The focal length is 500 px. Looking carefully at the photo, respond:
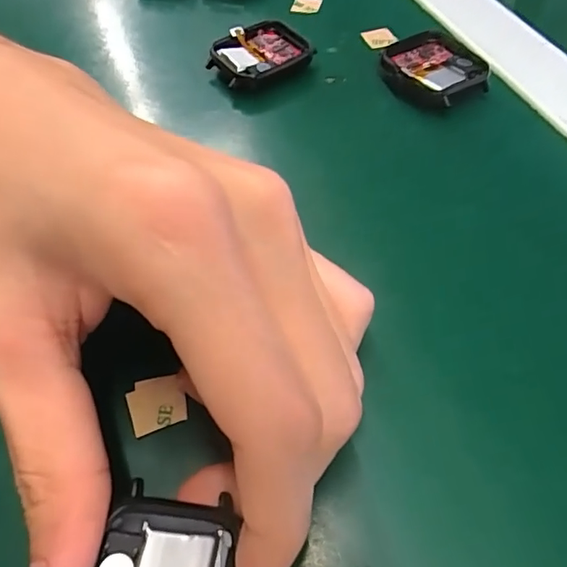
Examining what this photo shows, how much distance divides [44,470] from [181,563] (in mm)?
38

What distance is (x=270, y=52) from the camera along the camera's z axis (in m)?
0.246

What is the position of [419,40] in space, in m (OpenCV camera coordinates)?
(0.065, -0.117, 0.242)

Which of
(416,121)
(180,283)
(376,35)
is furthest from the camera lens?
(376,35)

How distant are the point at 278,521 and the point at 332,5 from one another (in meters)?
0.270

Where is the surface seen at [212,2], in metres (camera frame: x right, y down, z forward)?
(-0.041, -0.164, 0.293)

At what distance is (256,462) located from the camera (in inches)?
3.86

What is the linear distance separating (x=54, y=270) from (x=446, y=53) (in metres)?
0.210

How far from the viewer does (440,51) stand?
239 mm

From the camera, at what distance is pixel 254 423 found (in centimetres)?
9.7

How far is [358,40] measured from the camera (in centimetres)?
26.4

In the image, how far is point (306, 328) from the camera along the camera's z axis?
0.112 metres

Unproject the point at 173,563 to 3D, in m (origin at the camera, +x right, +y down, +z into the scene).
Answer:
(-0.025, 0.064, 0.114)

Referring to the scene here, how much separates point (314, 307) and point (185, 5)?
0.260m

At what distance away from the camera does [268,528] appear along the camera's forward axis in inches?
4.06

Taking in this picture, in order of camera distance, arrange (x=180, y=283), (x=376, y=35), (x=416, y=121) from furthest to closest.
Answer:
(x=376, y=35) → (x=416, y=121) → (x=180, y=283)

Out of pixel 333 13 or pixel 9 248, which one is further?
pixel 333 13

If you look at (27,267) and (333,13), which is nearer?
(27,267)

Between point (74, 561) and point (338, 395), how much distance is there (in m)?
0.063

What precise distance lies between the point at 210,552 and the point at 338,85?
208 mm

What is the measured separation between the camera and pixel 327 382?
4.40 inches

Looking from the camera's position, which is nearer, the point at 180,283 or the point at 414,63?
the point at 180,283

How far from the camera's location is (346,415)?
0.114 metres
